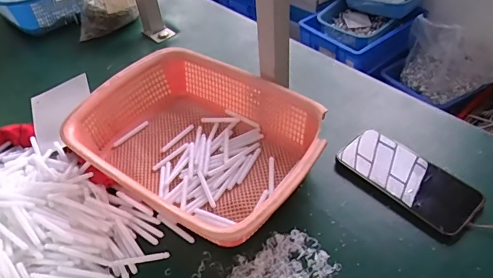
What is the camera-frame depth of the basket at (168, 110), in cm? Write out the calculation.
Edges: (110, 77), (294, 191)
Physical size parallel to the image plane ≈ 27.5 cm
Size in the image = √((294 - 110)² + (191 - 77)²) = 216 px
Focal length ≈ 400 px
Depth = focal length · physical size / size in the image = 400 · 27.5 / 216 = 50.9 cm
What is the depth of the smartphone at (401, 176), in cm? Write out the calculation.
Edges: (354, 138), (471, 221)
Physical size parallel to the image plane ≈ 17.7 cm
Size in the image = √((471 - 354)² + (221 - 138)²) = 143 px
Depth = focal length · physical size / size in the image = 400 · 17.7 / 143 = 49.5 cm
